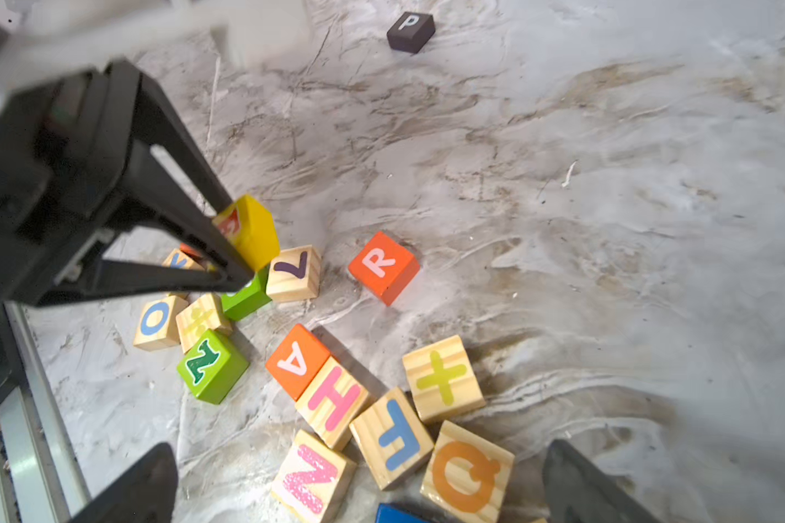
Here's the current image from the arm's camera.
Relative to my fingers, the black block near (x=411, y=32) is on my right.
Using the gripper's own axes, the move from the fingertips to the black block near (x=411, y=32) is 0.04 meters to the right, 0.10 meters up and 0.29 meters forward.
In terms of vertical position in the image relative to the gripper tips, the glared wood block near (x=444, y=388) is further up.
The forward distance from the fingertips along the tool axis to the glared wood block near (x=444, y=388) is 0.06 meters.
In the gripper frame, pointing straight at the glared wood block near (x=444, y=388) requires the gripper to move down.
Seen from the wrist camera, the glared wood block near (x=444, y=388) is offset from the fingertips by 0.04 meters to the right.
